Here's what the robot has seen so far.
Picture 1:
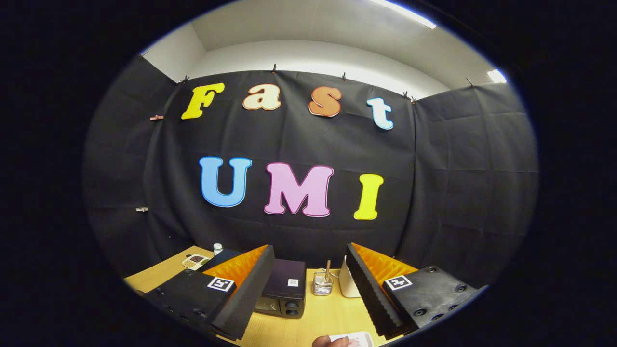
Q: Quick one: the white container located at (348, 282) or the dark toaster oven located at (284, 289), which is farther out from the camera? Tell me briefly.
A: Probably the white container.
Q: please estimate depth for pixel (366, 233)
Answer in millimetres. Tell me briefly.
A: Approximately 869 millimeters.
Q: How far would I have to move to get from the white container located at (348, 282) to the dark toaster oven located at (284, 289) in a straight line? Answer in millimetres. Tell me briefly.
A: Approximately 282 millimeters.
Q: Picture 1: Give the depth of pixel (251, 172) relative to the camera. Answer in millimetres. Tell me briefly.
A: 813 millimeters, roughly.
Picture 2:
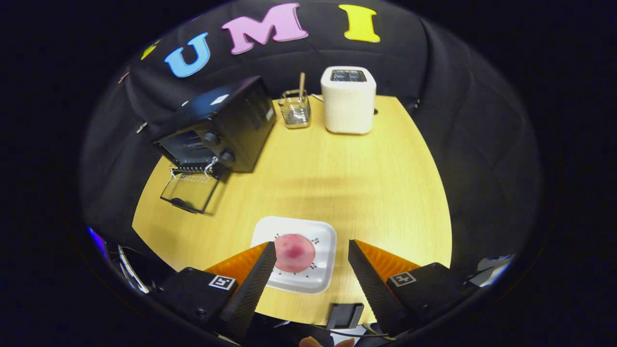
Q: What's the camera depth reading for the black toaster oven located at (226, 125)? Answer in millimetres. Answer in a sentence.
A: I'd say 258 millimeters.
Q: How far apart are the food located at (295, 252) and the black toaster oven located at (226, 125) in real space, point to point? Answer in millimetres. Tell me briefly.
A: 304 millimeters
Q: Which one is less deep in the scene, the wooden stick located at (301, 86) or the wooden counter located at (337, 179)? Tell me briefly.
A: Looks like the wooden counter.
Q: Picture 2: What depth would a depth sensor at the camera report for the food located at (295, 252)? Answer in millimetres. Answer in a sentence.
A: It's 253 millimeters away.
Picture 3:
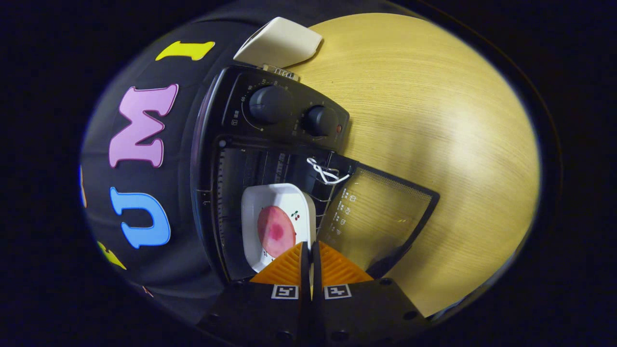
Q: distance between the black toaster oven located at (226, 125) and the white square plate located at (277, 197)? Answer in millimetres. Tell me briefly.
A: Approximately 125 millimeters.
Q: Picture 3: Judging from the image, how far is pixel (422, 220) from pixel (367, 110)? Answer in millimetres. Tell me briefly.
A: Straight line: 200 millimeters.
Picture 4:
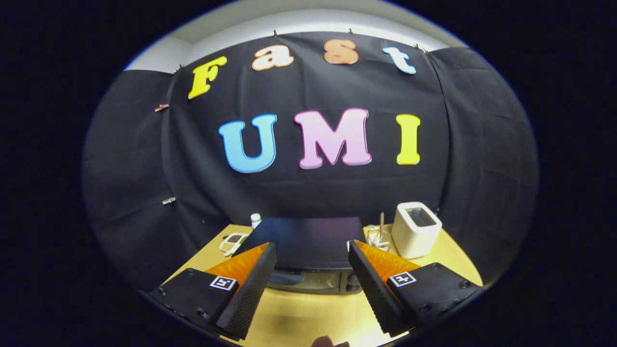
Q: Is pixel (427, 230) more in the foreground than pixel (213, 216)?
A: yes
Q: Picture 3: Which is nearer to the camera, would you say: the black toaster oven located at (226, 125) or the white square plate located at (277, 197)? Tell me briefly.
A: The black toaster oven, by the look of it.
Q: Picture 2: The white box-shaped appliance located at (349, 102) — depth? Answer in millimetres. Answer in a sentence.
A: I'd estimate 304 millimeters.
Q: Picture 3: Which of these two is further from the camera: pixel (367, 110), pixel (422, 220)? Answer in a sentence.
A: That's pixel (367, 110).
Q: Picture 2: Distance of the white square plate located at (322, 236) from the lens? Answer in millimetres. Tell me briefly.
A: Roughly 269 millimeters.
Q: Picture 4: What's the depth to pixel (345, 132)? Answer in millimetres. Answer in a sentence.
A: The camera is 633 millimeters from pixel (345, 132).
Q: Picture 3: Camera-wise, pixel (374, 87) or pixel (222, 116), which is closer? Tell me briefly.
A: Should be pixel (222, 116).
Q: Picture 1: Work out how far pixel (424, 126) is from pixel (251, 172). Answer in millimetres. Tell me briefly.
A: About 1255 millimeters apart.
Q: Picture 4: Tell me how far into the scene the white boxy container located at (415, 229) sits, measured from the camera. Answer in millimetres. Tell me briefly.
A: Maybe 356 millimeters.
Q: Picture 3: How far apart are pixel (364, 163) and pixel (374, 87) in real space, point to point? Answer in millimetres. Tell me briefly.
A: Looks like 141 millimeters.
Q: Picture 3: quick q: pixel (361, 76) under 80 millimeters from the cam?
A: no
